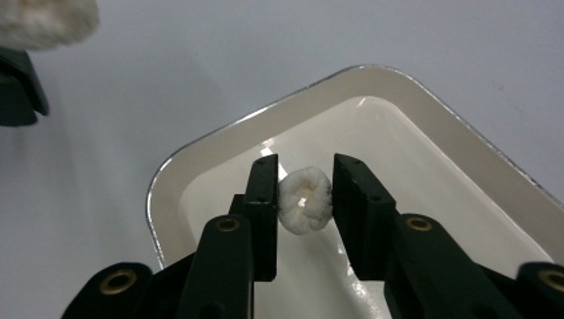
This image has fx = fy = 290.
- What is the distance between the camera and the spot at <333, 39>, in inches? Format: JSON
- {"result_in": 7.8}
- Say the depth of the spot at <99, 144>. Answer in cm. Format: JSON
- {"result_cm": 16.6}
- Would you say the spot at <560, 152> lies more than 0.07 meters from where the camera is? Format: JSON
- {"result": true}
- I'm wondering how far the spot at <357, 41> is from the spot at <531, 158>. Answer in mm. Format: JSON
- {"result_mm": 121}
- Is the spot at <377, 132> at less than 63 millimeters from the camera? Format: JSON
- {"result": false}
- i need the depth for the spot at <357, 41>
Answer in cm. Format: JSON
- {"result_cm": 19.7}
